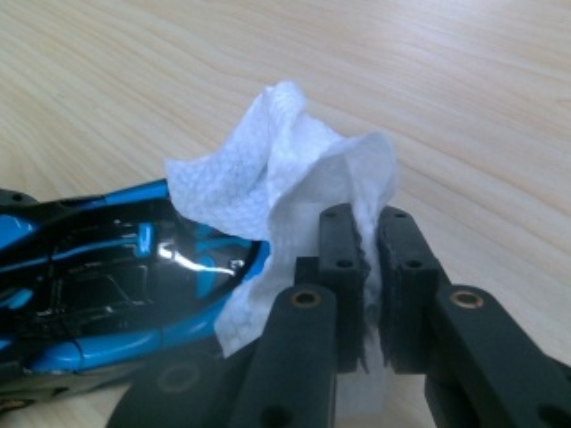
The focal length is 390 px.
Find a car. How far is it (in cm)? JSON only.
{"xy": [95, 280], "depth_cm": 11.1}
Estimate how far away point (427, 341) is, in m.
0.074
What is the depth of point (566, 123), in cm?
15.9
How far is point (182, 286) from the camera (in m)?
0.115
